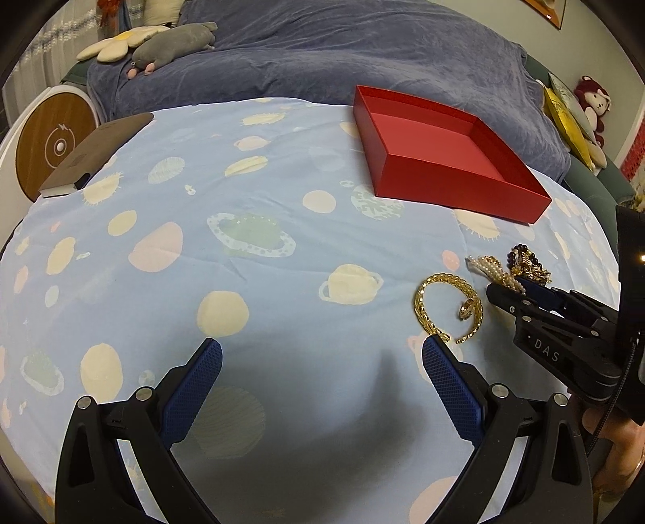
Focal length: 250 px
> Work out how far the point at column 142, row 274 is from the point at column 149, row 121. [centimetres] Round it. Number only.
35
> Now find how far the point at column 221, row 240 is from the point at column 333, row 223. [centimetres] Round it. Number only.
9
> Camera-to-point at column 149, row 121 range? [centimetres] Round it. Number only.
30
> How far away from the viewer does the point at column 356, row 326 sit? [centimetres] Round it. Number only.
16
> What's the depth to the point at column 142, row 274? [centimetres] Round it. Number only.
15
> delta depth the point at column 221, row 240 vs the point at column 432, row 418? [centimetres] Round it. Number only.
6
> From the camera, how far is the point at column 333, row 223? [centimetres] Round it. Number only.
20
